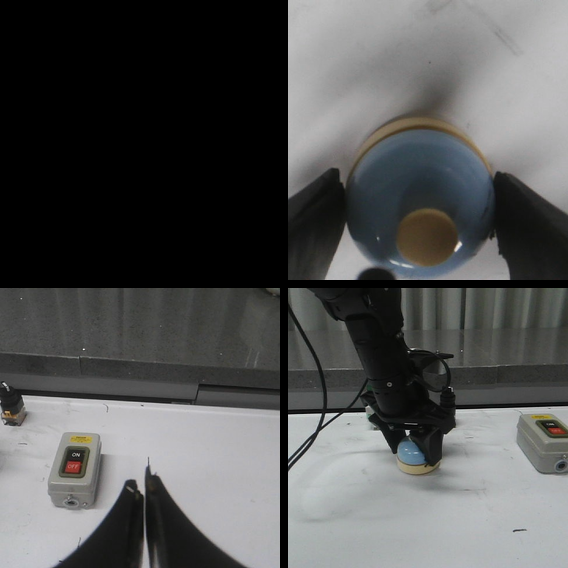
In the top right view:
Prompt: From the camera, how far is the cream knob located at (426, 235) (centimetres)?
Response: approx. 9.5 cm

Prompt: The spot at pixel (517, 268) vs the spot at pixel (525, 167), which is nearer the lens?
Response: the spot at pixel (517, 268)

Prompt: Let me know the depth of the bell located at (410, 169). Give it in centimetres.
Response: approx. 9.8 cm

